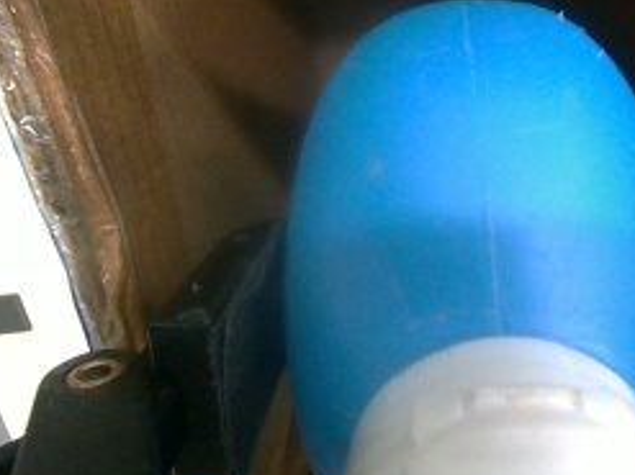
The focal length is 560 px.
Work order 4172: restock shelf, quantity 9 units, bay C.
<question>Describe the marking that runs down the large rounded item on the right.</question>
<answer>A thin, pale seam line runs down it lengthwise.</answer>
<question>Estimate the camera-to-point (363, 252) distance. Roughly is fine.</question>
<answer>About 72 mm.</answer>
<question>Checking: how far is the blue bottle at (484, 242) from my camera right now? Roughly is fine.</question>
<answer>It's about 66 mm away.</answer>
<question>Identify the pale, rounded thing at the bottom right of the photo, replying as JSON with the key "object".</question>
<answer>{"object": "cap"}</answer>
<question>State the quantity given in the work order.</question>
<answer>The quantity is 9 units.</answer>
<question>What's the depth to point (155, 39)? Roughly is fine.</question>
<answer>Approximately 94 mm.</answer>
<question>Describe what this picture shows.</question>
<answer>A close-up shows a rounded blue plastic container with a white cap-like part, next to some black objects and a brown wooden-looking surface.</answer>
